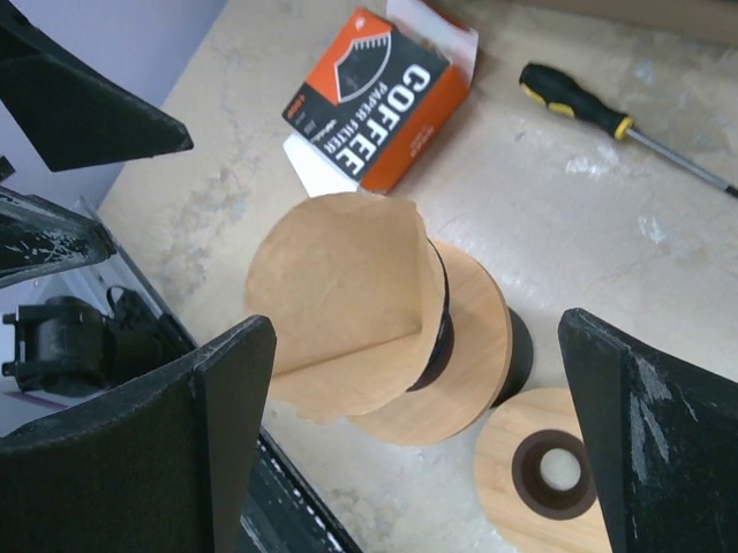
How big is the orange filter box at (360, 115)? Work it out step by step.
Physical size ≈ 13.7 cm
Edges: (325, 160), (422, 38)
Size in the image = √((422 - 325)² + (160 - 38)²) = 156 px
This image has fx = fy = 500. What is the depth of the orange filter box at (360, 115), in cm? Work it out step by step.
Distance from the camera = focal length · physical size / size in the image = 500 · 13.7 / 156 = 43.9 cm
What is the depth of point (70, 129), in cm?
22.6
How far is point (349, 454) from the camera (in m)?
0.451
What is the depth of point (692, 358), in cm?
35.1
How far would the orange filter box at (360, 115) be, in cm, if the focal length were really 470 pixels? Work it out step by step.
Distance from the camera = focal length · physical size / size in the image = 470 · 13.7 / 156 = 41.3 cm
